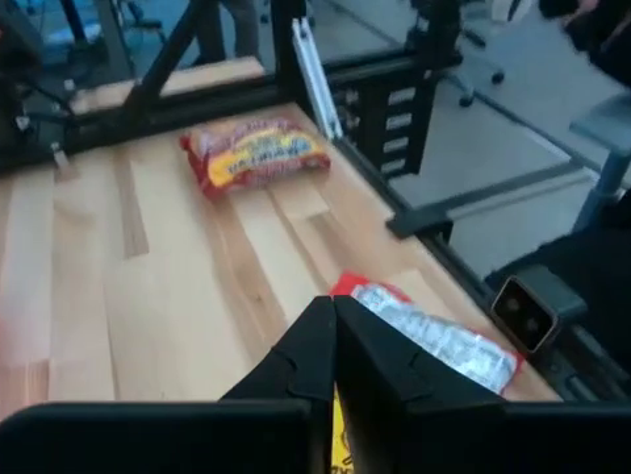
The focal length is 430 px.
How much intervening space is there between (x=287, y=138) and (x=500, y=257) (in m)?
1.306

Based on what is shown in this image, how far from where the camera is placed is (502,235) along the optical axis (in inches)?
64.62

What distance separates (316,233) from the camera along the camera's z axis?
1.329 feet

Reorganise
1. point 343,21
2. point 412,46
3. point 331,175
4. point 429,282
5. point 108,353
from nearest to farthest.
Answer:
1. point 108,353
2. point 429,282
3. point 331,175
4. point 412,46
5. point 343,21

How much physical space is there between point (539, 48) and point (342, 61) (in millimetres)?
2868

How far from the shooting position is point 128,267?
37.7 centimetres

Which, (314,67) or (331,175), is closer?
(331,175)

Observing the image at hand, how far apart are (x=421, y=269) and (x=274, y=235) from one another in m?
0.139

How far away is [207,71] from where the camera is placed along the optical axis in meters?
0.668

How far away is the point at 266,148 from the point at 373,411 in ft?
1.312

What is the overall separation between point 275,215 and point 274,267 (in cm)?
7.1

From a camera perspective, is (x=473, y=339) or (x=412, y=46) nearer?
(x=473, y=339)

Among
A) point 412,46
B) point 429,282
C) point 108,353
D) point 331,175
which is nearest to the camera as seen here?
point 108,353

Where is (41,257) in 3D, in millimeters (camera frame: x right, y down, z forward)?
(-259, 19, 389)

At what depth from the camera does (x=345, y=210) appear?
1.412ft

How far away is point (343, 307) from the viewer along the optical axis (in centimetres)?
9.8

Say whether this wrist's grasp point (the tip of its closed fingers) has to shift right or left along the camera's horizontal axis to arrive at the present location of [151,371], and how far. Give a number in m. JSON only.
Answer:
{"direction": "left", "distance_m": 0.125}

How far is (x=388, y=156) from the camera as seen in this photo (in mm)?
712

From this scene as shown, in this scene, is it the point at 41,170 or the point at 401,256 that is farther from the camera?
the point at 41,170

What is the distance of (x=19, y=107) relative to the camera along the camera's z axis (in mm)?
484

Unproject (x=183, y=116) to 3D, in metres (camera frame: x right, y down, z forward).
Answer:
(-0.172, -0.156, 0.546)

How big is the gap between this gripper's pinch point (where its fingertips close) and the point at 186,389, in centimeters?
22.4

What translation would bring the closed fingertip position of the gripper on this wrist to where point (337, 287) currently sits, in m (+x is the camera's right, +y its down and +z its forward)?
(0.011, 0.019, 0.223)

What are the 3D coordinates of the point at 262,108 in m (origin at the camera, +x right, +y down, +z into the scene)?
(-0.073, -0.175, 0.581)

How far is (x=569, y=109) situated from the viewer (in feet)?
7.504

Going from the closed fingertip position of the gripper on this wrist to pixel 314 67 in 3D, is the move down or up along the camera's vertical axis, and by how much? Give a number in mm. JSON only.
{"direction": "up", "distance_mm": 231}

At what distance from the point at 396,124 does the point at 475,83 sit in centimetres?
216.8
